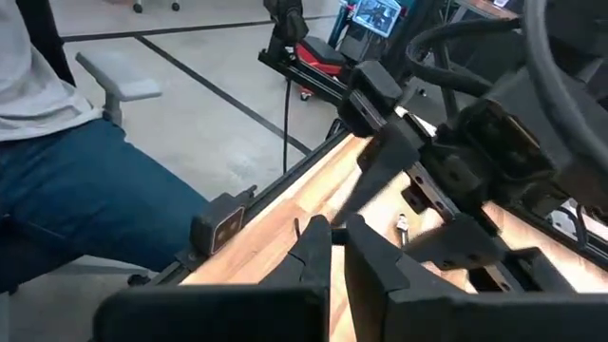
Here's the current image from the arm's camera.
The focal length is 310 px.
The 3D distance between the point at column 501, row 165 and the point at column 89, row 186 comes to 45 cm.
Of the point at column 68, row 59 and the point at column 35, row 238, the more distant from the viewpoint is the point at column 68, row 59.
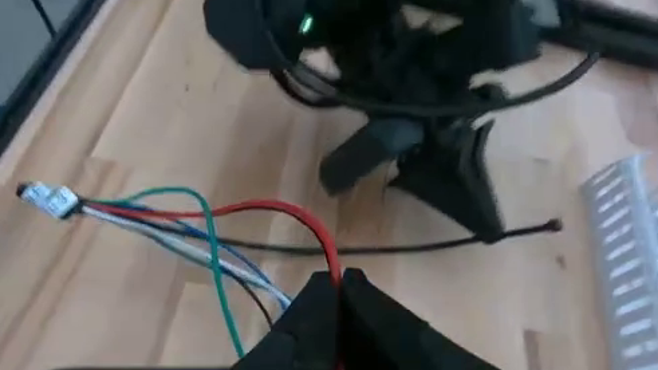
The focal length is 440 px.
The 3D distance between the point at column 650, row 272 and the point at column 551, row 20 comes to 30 cm.
Of the point at column 650, row 272 and the point at column 551, row 20, the more distant from the viewpoint is the point at column 551, row 20.
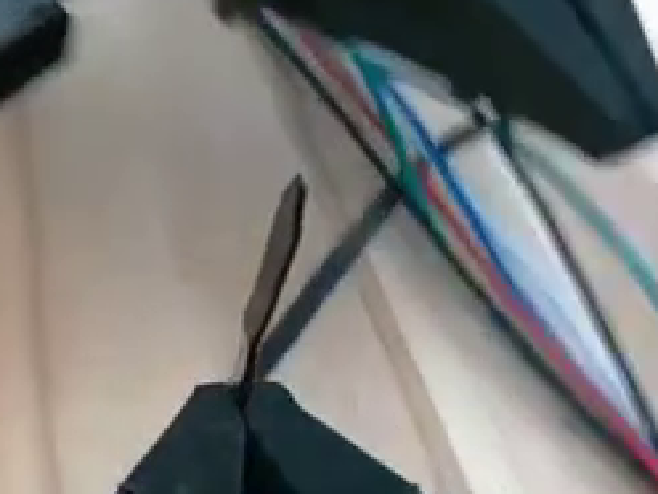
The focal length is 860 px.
The 3D distance between the point at column 526, row 412 and the point at column 3, row 447 comes to 10 cm.
Of the point at column 3, row 447 and the point at column 526, row 412, the more distant from the viewpoint is the point at column 526, row 412.
